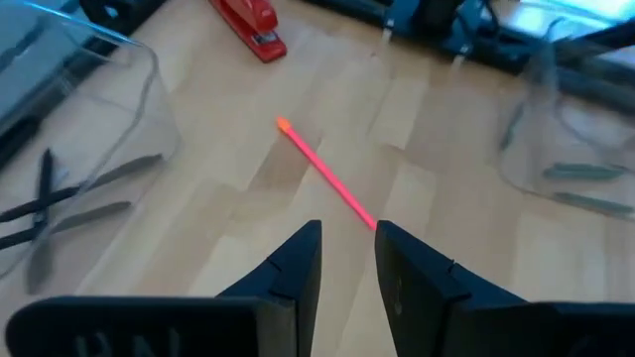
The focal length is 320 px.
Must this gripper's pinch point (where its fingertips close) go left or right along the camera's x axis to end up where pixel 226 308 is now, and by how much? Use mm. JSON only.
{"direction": "left", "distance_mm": 20}

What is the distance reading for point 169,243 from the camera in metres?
0.307

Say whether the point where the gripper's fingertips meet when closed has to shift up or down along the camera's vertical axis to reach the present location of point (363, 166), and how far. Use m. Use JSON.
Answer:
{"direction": "up", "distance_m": 0.037}

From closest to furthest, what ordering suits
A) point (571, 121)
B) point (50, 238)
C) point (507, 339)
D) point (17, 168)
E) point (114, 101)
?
point (507, 339) → point (50, 238) → point (17, 168) → point (114, 101) → point (571, 121)

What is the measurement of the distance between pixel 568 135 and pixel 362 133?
10.78 inches

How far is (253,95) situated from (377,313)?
0.937 ft

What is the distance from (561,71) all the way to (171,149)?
52.7 cm

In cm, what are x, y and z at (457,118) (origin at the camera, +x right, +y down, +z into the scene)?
(17.7, -8.2, 41.3)

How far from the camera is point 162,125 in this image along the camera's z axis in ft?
1.207

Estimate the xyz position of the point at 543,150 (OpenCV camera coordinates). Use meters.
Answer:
(0.280, -0.039, 0.400)

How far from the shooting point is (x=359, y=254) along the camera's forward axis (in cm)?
32.0

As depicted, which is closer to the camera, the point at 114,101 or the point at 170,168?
the point at 170,168

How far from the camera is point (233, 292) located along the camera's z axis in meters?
0.061

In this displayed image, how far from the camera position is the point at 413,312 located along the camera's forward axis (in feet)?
0.241

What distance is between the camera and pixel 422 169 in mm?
373

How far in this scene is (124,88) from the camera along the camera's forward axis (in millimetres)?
386

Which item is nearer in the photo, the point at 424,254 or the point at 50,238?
the point at 424,254

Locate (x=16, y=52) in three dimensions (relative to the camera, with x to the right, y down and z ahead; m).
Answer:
(-0.345, -0.147, 0.362)

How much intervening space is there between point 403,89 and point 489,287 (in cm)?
39.9

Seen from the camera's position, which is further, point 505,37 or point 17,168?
point 505,37

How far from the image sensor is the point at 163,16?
449mm

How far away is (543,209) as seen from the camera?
364mm

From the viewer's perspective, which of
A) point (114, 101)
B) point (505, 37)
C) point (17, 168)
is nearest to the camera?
point (17, 168)

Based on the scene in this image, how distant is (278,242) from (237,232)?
4.2cm

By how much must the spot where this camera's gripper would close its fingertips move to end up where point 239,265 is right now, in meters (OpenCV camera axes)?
(-0.087, 0.060, 0.195)

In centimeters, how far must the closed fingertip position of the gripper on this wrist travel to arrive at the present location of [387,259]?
2.2

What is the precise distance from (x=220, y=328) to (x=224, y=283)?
28.2 centimetres
